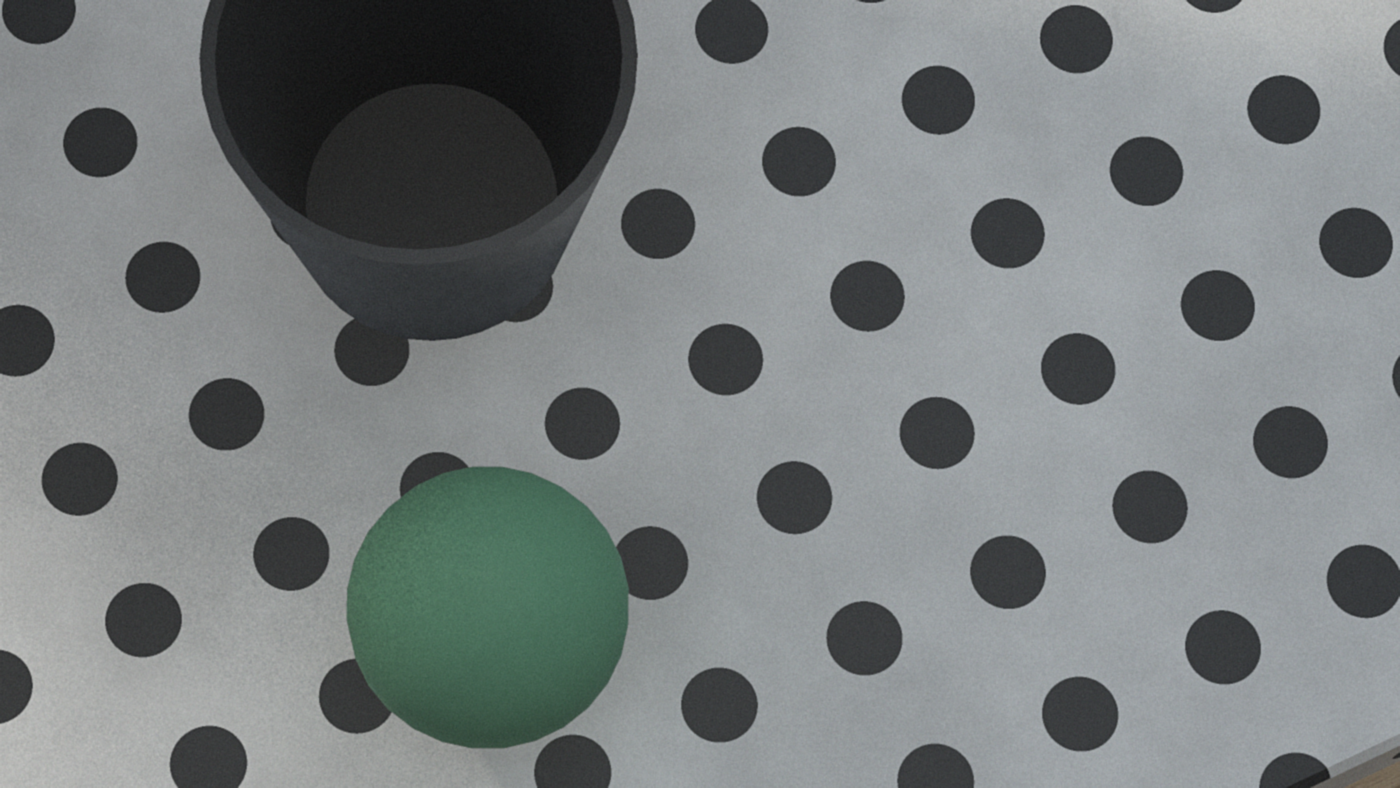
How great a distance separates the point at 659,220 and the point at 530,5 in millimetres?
64

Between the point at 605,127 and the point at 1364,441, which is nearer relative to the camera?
the point at 605,127

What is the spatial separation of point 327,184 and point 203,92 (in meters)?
0.088

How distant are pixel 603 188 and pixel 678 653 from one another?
0.103 meters

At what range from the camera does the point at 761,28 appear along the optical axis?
960mm

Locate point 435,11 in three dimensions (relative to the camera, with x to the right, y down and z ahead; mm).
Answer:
(-55, -79, 922)

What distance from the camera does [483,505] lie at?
87.3 cm

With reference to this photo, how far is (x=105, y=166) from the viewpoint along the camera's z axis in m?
0.947

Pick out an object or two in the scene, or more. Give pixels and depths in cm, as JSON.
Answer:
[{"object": "cup", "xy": [421, 142], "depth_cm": 94.6}]

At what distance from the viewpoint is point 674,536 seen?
0.927 meters

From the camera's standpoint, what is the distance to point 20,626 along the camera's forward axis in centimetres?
91.8

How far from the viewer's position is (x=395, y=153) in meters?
0.945

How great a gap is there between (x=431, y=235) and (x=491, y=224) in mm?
13

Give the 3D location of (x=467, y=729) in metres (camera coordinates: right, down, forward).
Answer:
(-0.046, 0.066, 0.877)

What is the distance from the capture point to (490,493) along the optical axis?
0.876 meters

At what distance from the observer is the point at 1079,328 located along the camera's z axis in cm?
94.3

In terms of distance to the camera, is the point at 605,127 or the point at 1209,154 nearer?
the point at 605,127
